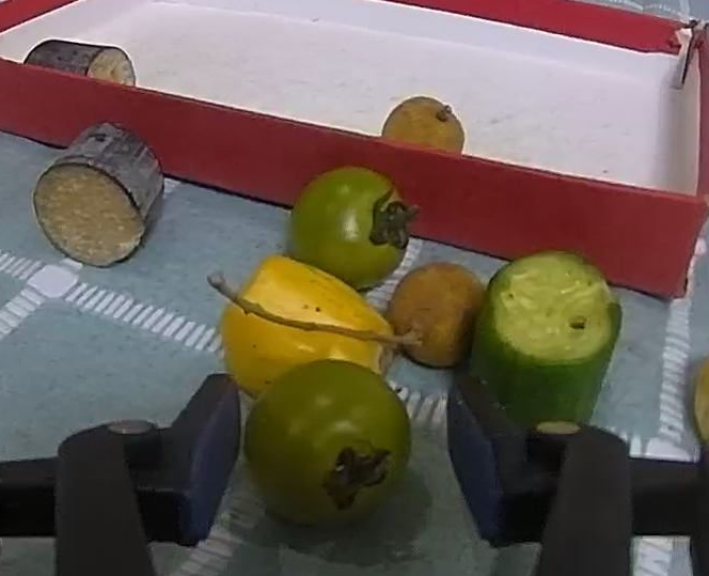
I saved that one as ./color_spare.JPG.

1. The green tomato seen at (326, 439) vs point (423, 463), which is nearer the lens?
the green tomato seen at (326, 439)
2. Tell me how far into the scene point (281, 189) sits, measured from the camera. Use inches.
10.2 inches
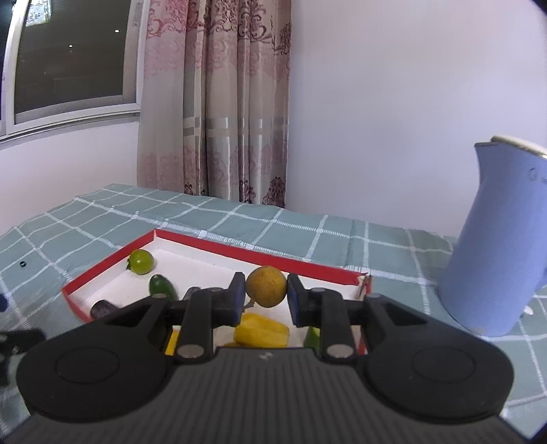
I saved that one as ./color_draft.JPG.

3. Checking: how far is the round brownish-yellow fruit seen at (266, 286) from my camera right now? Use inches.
5.0 inches
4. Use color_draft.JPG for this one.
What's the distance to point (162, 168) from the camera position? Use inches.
31.4 inches
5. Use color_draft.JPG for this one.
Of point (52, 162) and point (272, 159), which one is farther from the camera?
point (272, 159)
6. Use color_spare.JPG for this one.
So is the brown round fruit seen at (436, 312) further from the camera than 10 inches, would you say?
no
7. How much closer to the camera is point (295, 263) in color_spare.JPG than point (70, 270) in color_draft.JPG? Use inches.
3.7 inches
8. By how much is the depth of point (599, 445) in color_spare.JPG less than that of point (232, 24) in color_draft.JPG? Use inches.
24.2 inches
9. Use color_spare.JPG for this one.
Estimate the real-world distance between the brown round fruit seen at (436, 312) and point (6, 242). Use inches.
5.6 inches
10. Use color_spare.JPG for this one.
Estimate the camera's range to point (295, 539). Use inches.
6.4 inches
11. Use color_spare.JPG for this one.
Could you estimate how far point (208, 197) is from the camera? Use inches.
10.7 inches
